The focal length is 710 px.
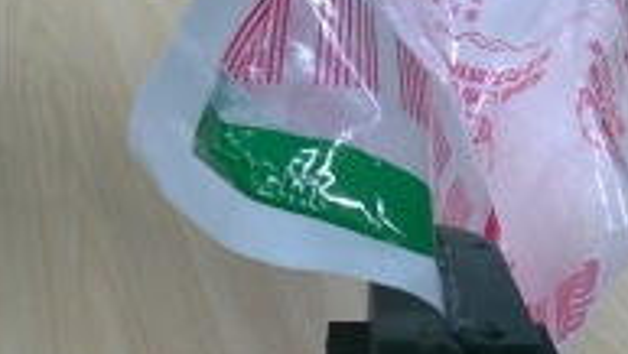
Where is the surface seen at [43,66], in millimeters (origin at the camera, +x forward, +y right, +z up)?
(377, -137, 56)

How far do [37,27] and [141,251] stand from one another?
16.9 cm

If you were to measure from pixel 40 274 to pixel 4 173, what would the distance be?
0.196 feet

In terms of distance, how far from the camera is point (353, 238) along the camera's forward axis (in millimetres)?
98

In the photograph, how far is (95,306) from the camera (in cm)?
27.5

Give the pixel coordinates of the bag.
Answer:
(460, 47)

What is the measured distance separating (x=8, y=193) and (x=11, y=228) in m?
0.021

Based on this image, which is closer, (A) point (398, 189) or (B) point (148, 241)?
(A) point (398, 189)

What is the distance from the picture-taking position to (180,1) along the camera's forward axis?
1.446 feet

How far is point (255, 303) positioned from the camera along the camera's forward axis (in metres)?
0.287

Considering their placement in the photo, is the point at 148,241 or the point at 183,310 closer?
the point at 183,310

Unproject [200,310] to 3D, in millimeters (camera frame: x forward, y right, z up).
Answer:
(281, -45, -53)

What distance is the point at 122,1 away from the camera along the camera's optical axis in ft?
1.413

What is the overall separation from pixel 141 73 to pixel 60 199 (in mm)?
99

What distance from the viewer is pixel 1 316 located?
26.6cm

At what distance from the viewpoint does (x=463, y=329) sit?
0.271 feet

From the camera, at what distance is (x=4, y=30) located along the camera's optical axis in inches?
15.47
